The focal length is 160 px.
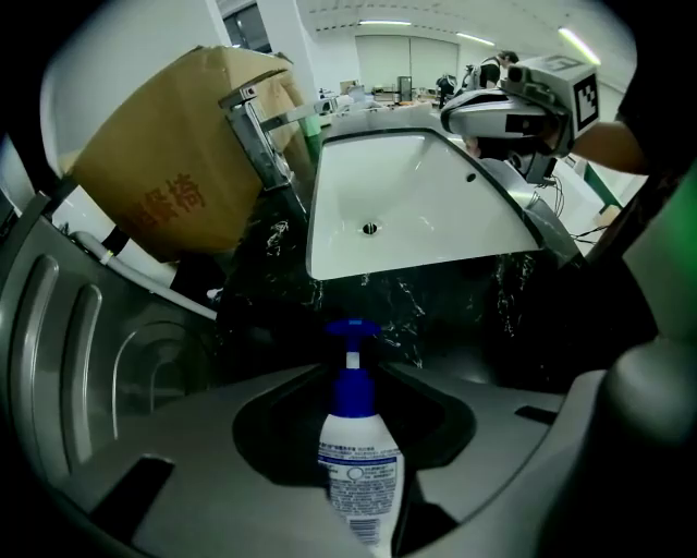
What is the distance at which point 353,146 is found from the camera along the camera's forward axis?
36.5 centimetres

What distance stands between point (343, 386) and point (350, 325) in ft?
0.131

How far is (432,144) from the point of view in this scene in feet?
1.007

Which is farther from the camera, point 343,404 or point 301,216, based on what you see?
point 301,216

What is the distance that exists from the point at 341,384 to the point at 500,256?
0.184 m

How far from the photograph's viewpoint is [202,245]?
376 mm

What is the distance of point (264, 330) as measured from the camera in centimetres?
14.2

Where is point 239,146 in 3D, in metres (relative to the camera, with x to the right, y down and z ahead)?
(-0.186, -0.224, 0.197)

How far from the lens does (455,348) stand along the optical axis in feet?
0.354

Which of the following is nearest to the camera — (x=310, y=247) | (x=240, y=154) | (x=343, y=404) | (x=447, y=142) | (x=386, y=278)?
(x=343, y=404)

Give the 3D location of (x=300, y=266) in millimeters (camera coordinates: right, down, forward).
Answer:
(-54, -15, 171)

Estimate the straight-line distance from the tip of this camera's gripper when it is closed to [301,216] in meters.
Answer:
0.191

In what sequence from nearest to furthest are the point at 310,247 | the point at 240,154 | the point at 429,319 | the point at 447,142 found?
the point at 429,319
the point at 310,247
the point at 240,154
the point at 447,142

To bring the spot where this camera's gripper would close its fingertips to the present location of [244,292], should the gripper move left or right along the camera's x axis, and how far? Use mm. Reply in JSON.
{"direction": "left", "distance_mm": 127}

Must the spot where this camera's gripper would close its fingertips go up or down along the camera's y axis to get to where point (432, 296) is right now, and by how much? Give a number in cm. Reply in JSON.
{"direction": "up", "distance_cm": 4.0}

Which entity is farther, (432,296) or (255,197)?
(255,197)

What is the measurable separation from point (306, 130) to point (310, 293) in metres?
0.519

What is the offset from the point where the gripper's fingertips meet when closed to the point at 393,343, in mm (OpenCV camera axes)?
(25, -5, 9)

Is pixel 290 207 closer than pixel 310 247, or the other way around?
pixel 310 247

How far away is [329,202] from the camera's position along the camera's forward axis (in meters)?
0.254

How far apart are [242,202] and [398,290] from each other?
1.163 ft

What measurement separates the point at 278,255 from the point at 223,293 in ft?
0.275

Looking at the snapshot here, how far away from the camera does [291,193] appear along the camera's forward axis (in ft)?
0.816

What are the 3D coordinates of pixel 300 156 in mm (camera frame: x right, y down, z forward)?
(-123, -304, 337)

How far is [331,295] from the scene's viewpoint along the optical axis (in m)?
0.148

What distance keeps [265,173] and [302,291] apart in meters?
0.228

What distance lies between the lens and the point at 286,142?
1.287 feet
